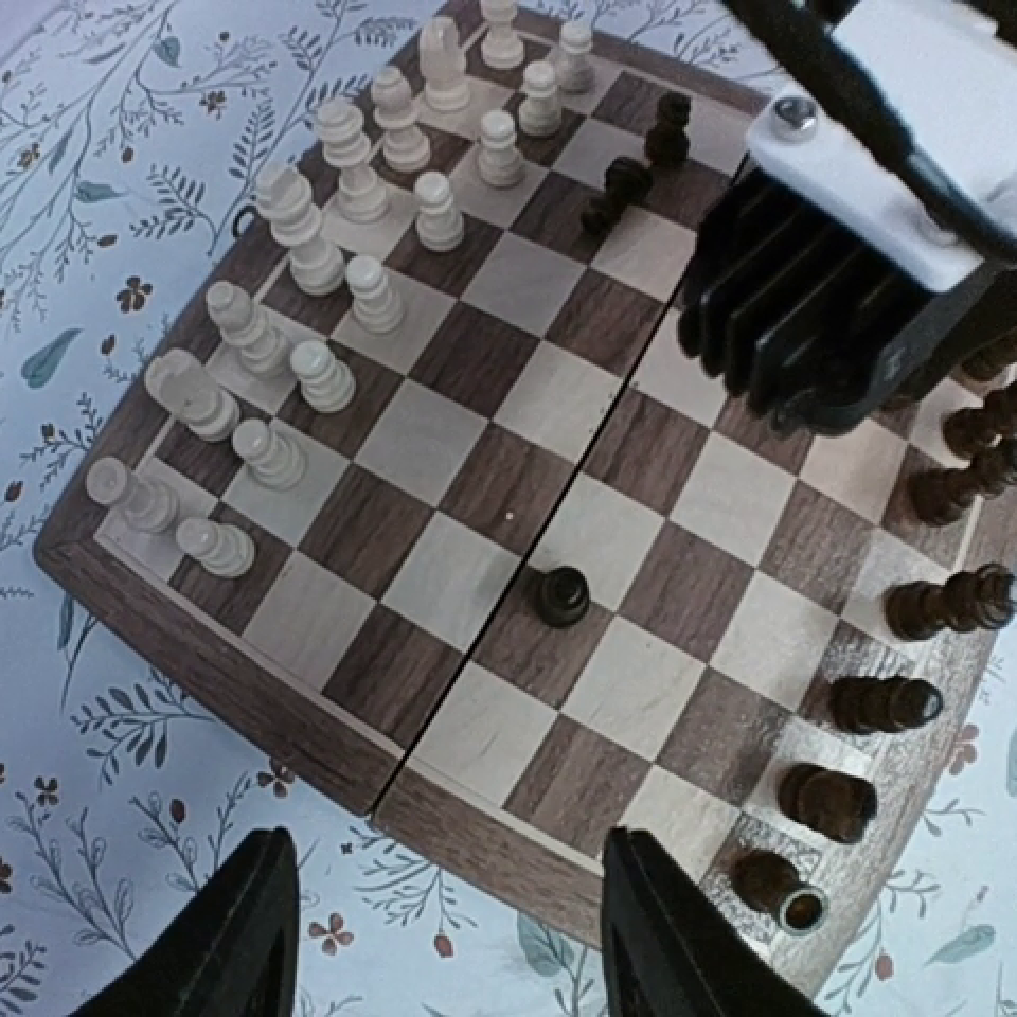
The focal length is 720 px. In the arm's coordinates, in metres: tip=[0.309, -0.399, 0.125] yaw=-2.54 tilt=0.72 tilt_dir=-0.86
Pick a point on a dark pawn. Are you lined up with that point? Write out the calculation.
Dark pawn: at (865, 704)
Spot straight below the gripper: (485, 784)
Offset right in the image ≈ 0.102 m
Offset up in the image ≈ 0.016 m
Image right, in the arm's axes = (cos(yaw), sin(yaw)) = (cos(-2.54), sin(-2.54)) = (-0.824, -0.566)
Image up, in the arm's axes = (-sin(yaw), cos(yaw)) = (0.566, -0.824)
Move = offset right × image right + offset up × image up = 0.102 × (-0.824, -0.566) + 0.016 × (0.566, -0.824) = (-0.075, -0.071) m
Goal = tip + move = (0.309, -0.399) + (-0.075, -0.071) = (0.234, -0.470) m
Distance to move = √((-0.075)² + (-0.071)²) = 0.103 m
Lined up (within 0.02 m)? 0.103 ≥ 0.02, so no
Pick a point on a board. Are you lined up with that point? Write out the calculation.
Board: at (530, 433)
Spot straight below the gripper: (485, 784)
Offset right in the image ≈ 0.014 m
Offset up in the image ≈ 0.098 m
Image right, in the arm's axes = (cos(yaw), sin(yaw)) = (cos(-2.54), sin(-2.54)) = (-0.824, -0.566)
Image up, in the arm's axes = (-sin(yaw), cos(yaw)) = (0.566, -0.824)
Move = offset right × image right + offset up × image up = 0.014 × (-0.824, -0.566) + 0.098 × (0.566, -0.824) = (0.044, -0.089) m
Goal = tip + move = (0.309, -0.399) + (0.044, -0.089) = (0.353, -0.488) m
Distance to move = √(0.044² + (-0.089)²) = 0.099 m
Lined up (within 0.02 m)? 0.099 ≥ 0.02, so no
